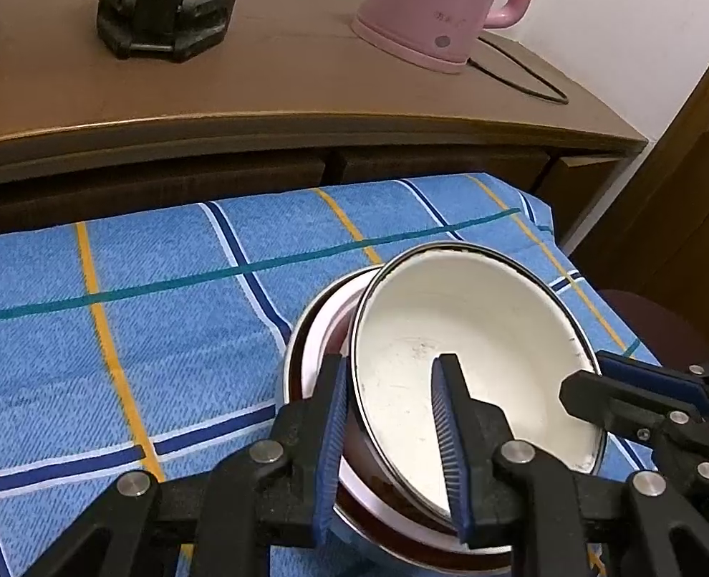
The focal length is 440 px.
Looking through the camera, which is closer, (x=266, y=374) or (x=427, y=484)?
(x=427, y=484)

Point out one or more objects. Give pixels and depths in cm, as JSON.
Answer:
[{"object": "white bowl", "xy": [474, 355], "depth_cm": 18.4}]

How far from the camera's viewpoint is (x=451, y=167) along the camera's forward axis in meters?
0.413

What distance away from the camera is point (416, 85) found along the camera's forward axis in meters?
0.381

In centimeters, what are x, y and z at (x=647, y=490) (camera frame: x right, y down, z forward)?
(5.3, 3.9, 6.2)

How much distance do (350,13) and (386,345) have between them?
501 mm

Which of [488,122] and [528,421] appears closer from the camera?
[528,421]

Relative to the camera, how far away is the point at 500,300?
0.179m

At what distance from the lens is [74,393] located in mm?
155

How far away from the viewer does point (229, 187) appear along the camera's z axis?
0.945ft

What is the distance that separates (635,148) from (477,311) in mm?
738

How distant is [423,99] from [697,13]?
686mm

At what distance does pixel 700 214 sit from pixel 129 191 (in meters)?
1.088

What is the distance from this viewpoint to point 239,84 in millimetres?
273

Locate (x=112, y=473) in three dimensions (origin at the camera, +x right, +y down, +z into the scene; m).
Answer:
(-0.095, 0.073, 0.142)

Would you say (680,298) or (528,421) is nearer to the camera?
(528,421)

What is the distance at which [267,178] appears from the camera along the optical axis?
30.3 centimetres

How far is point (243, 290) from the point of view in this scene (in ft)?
0.731
